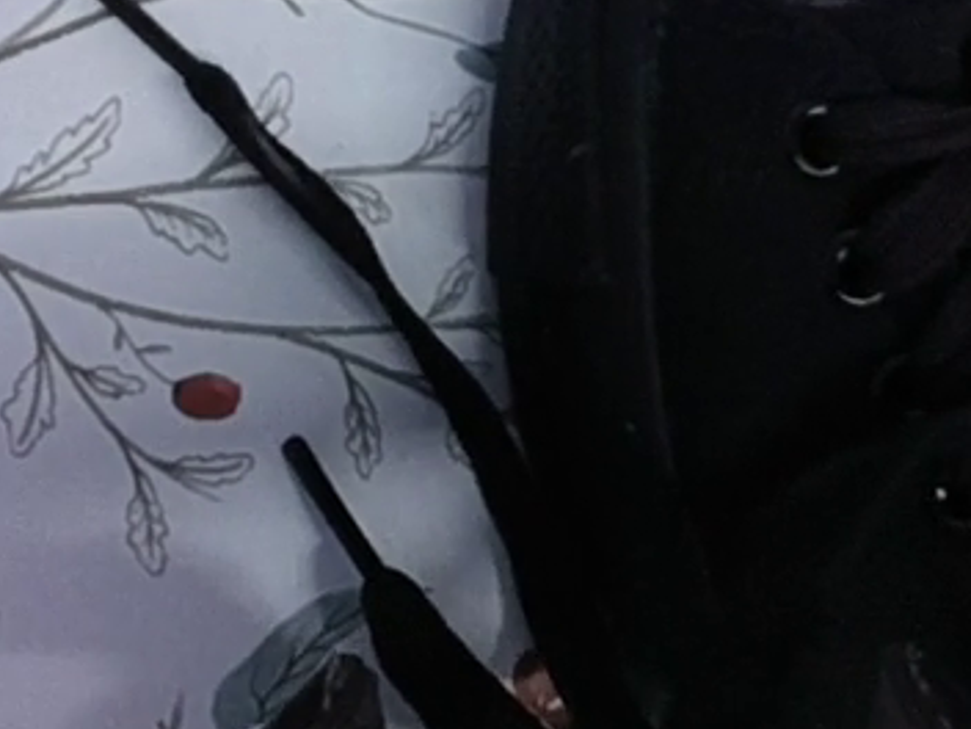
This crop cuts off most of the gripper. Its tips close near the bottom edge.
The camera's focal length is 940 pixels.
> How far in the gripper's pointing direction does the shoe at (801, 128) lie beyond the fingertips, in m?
0.039 m.
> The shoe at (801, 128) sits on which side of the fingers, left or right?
Right.
